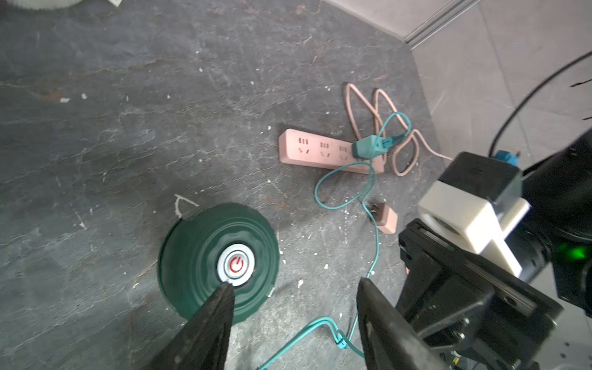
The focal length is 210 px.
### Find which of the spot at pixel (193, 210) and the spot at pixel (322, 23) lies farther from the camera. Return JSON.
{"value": "spot at pixel (322, 23)"}

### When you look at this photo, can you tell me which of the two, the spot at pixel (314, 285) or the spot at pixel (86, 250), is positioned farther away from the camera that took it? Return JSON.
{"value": "spot at pixel (314, 285)"}

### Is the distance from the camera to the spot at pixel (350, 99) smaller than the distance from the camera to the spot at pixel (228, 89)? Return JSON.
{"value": false}

